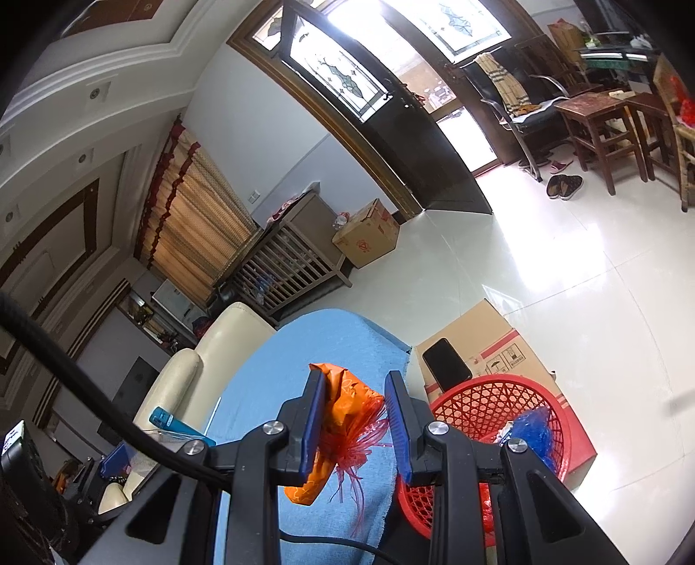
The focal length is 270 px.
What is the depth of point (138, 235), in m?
3.468
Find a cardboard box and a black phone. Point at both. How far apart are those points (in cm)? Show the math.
Cardboard box: at (481, 347), depth ≈ 53.5 cm
Black phone: at (446, 365), depth ≈ 57.0 cm
Difference across the image ≈ 8.5 cm
Depth difference = 57.0 - 53.5 = 3.5 cm
Distance = √(difference across the image² + depth difference²) = √(8.5² + 3.5²) = 9.2 cm
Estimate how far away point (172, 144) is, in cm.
224.8
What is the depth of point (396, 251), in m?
2.260
